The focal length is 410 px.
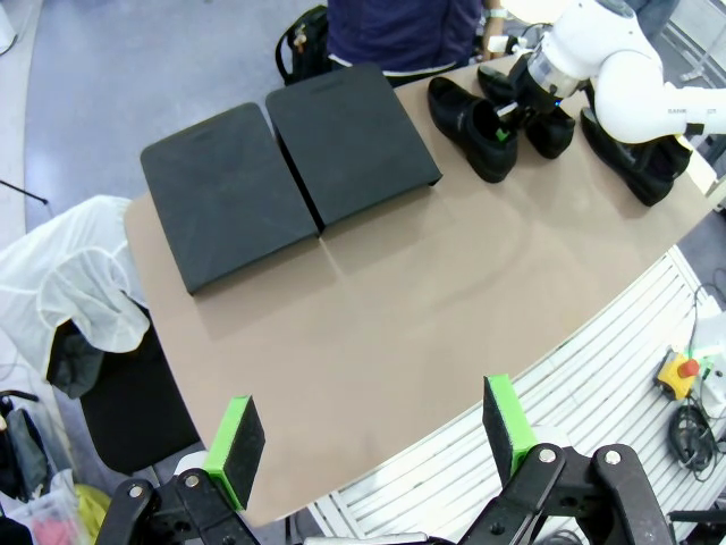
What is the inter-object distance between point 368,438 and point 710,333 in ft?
2.625

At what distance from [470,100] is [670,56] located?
364.1cm

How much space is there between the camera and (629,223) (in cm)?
72.0

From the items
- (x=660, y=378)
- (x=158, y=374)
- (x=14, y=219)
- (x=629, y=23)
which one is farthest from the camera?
(x=14, y=219)

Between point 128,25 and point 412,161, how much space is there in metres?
3.038

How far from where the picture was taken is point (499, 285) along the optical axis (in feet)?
2.142

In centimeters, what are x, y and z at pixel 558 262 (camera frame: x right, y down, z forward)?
(33.8, -3.1, 67.5)

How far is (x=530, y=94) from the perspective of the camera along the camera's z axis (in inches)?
22.10

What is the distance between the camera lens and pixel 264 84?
2.052 meters

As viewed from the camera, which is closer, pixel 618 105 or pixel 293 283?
pixel 618 105

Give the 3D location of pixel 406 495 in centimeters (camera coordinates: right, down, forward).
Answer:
(6.9, 37.5, 65.1)

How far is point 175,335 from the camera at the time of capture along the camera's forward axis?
1.944ft

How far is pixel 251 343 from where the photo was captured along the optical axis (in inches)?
23.50

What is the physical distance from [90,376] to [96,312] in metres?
0.204

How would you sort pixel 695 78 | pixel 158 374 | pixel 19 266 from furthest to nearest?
1. pixel 695 78
2. pixel 158 374
3. pixel 19 266

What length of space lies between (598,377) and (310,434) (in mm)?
584

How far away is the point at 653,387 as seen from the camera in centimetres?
73.1

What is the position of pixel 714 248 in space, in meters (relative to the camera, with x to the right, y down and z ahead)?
(2.021, -0.188, 1.782)

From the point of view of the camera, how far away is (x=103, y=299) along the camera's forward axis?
957mm

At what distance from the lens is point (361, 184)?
626mm

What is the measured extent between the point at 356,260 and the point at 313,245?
2.91 inches

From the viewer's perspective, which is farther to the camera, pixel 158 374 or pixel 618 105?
pixel 158 374

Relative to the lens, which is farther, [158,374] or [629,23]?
[158,374]
